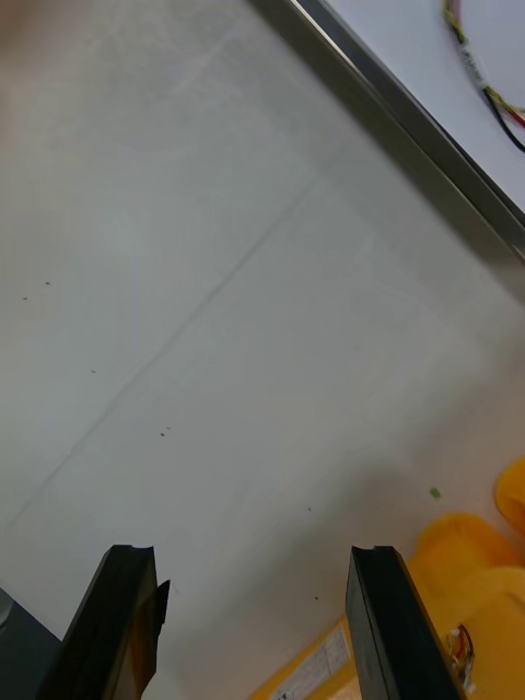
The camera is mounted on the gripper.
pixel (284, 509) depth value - 28 cm.
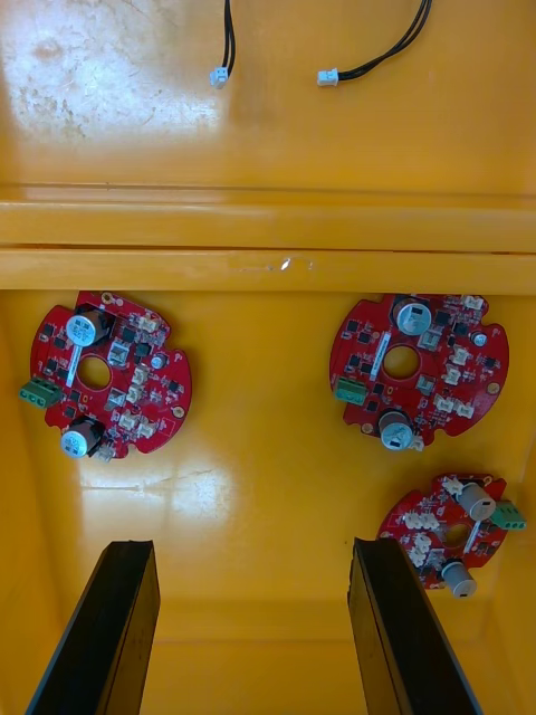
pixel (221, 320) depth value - 23 cm.
